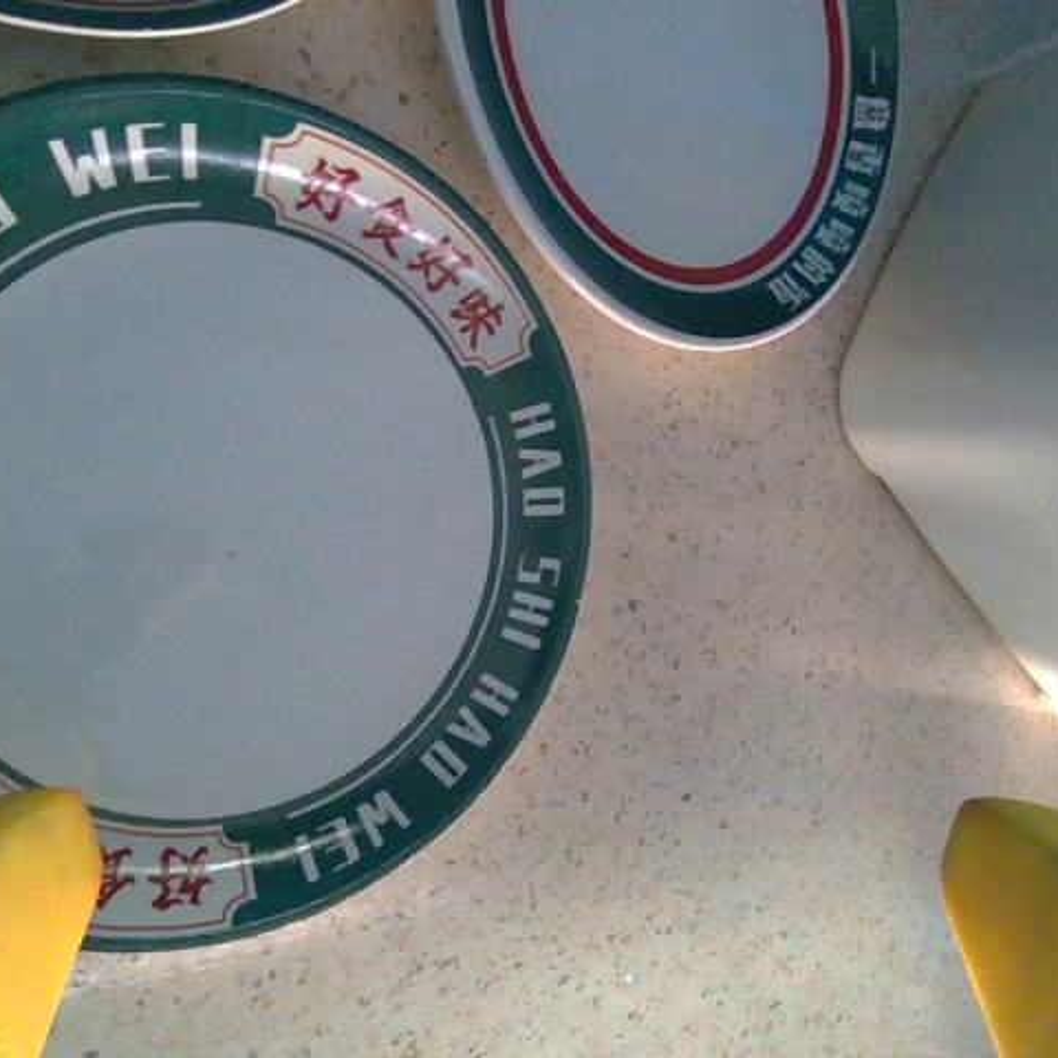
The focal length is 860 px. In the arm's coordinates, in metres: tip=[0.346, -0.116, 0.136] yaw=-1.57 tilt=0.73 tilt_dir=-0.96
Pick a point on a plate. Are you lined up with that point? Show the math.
Plate: pixel (192, 450)
Spot straight below the gripper: (202, 645)
Offset right in the image: about -0.001 m
Offset up in the image: about 0.043 m
Image right, in the arm's axes = (cos(yaw), sin(yaw)) = (cos(-1.57), sin(-1.57)) = (0.001, -1.000)
Image up, in the arm's axes = (-sin(yaw), cos(yaw)) = (1.000, 0.001)
Move = offset right * image right + offset up * image up = -0.001 * (0.001, -1.000) + 0.043 * (1.000, 0.001) = (0.043, 0.001) m
Goal = tip + move = (0.346, -0.116) + (0.043, 0.001) = (0.389, -0.115) m
Length of the move = sqrt(0.043^2 + 0.001^2) = 0.043 m
Lined up (within 0.02 m)? 0.043 >= 0.02, so no
